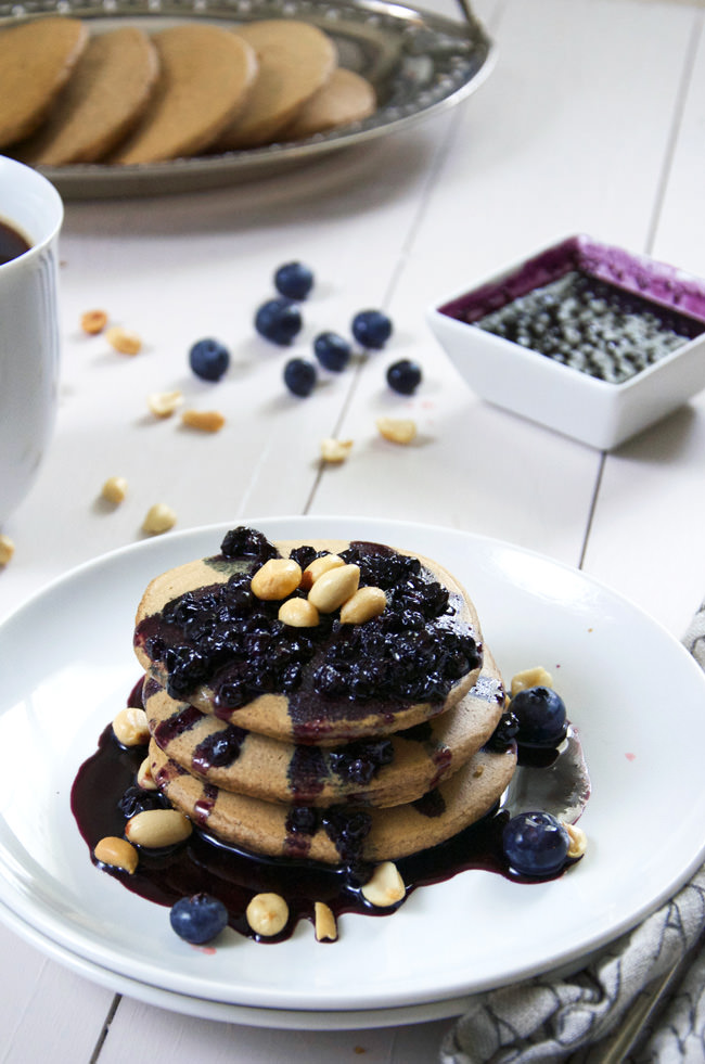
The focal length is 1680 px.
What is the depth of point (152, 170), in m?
0.712
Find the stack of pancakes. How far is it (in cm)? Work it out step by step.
Pixel: (317, 732)
Endpoints: (144, 687), (512, 771)
Span in pixels = √((512 − 144)² + (771 − 687)²) = 377 px
Real span ≈ 9.4 cm
Distance = focal length × real span ÷ span in pixels = 1680 × 9.4 ÷ 377 = 41.9 cm
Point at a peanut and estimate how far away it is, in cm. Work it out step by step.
Pixel: (157, 828)
Endpoints: (125, 830), (190, 827)
Span in pixels = √((190 − 125)² + (830 − 827)²) = 65 px
Real span ≈ 1.6 cm
Distance = focal length × real span ÷ span in pixels = 1680 × 1.6 ÷ 65 = 41.4 cm
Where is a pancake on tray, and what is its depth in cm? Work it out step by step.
Pixel: (191, 93)
Endpoints: (144, 162), (232, 33)
Span in pixels = √((232 − 144)² + (162 − 33)²) = 156 px
Real span ≈ 7.0 cm
Distance = focal length × real span ÷ span in pixels = 1680 × 7.0 ÷ 156 = 75.4 cm
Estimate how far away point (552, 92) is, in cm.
92.3
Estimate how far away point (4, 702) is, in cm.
45.5
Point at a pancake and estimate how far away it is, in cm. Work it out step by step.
Pixel: (321, 845)
Endpoints: (175, 806), (497, 799)
Span in pixels = √((497 − 175)² + (806 − 799)²) = 322 px
Real span ≈ 8.0 cm
Distance = focal length × real span ÷ span in pixels = 1680 × 8.0 ÷ 322 = 41.7 cm
